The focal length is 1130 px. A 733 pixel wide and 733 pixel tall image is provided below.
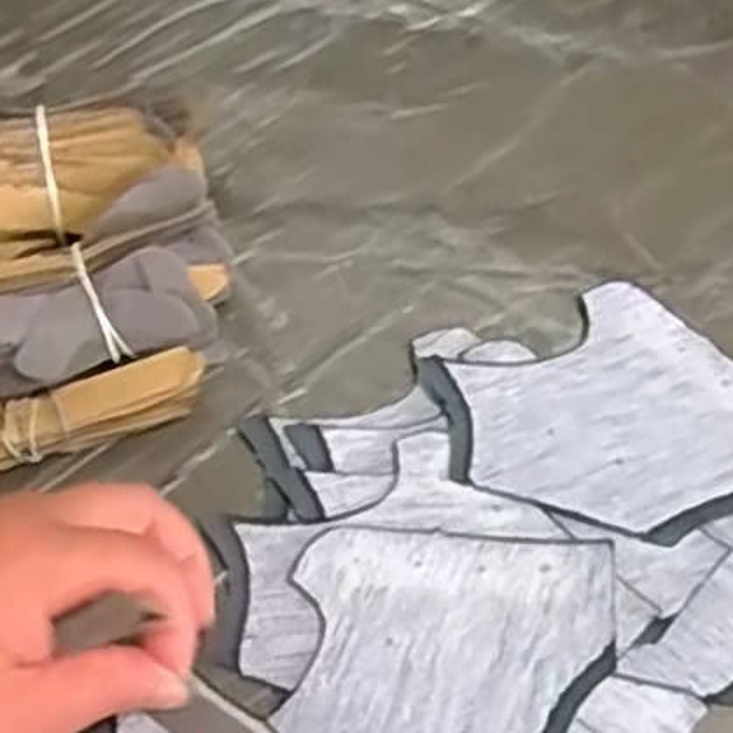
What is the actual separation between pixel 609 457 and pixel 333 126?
186 mm

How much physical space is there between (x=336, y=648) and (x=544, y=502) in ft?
0.284

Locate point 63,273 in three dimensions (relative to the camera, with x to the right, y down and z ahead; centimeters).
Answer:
(-10.3, -3.1, 39.5)

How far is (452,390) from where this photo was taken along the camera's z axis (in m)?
0.413

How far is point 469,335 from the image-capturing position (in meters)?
0.429

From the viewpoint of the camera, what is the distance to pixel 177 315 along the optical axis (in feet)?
1.308

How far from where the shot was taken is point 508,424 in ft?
1.324

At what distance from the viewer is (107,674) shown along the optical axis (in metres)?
0.323

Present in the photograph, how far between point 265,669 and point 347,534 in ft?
0.171

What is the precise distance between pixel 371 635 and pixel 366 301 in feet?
0.447

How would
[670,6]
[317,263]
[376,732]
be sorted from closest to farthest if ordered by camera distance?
1. [376,732]
2. [317,263]
3. [670,6]

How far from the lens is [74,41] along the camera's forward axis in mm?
499

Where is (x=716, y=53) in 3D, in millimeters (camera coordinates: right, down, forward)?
(152, -135, 496)

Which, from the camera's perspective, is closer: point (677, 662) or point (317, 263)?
point (677, 662)

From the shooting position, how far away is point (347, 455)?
400 millimetres

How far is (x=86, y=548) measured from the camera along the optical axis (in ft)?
1.036

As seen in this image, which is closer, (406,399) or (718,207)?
(406,399)

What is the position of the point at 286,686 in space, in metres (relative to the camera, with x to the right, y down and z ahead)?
(-0.027, 0.105, 0.367)

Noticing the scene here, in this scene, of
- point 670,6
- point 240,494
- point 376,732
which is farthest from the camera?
point 670,6

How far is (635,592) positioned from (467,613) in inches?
2.20

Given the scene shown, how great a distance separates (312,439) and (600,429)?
104 millimetres

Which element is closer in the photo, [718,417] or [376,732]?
[376,732]

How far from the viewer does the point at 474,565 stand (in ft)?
1.225
